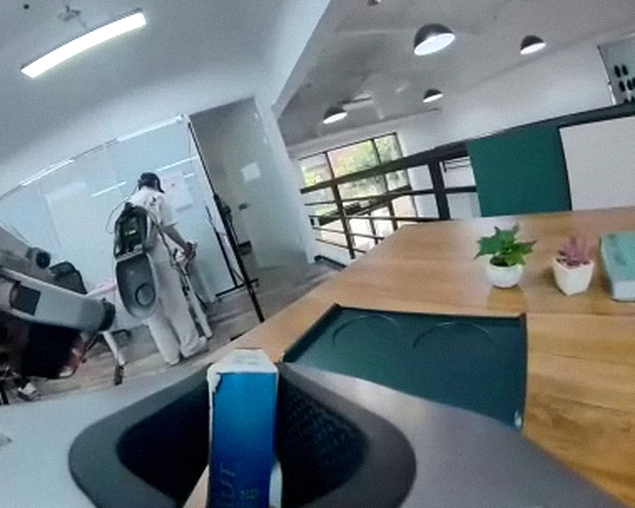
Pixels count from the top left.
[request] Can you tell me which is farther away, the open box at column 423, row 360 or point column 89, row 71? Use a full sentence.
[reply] Measured from the camera, the farther of the open box at column 423, row 360 and point column 89, row 71 is point column 89, row 71.
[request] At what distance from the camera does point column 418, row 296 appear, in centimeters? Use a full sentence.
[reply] Along the camera's viewing axis, point column 418, row 296 is 48 cm out.
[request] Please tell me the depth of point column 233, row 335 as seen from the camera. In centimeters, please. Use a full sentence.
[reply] The photo places point column 233, row 335 at a depth of 211 cm.
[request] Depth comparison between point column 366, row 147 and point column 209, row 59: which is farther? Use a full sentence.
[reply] Of the pair point column 366, row 147 and point column 209, row 59, the one farther out is point column 366, row 147.
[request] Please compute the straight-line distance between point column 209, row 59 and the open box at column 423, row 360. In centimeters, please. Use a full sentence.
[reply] The vector from point column 209, row 59 to the open box at column 423, row 360 has a length of 361 cm.
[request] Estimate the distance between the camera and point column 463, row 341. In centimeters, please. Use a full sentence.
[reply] Point column 463, row 341 lies at roughly 24 cm from the camera.
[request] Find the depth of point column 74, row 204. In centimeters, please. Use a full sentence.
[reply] Point column 74, row 204 appears at a camera distance of 215 cm.
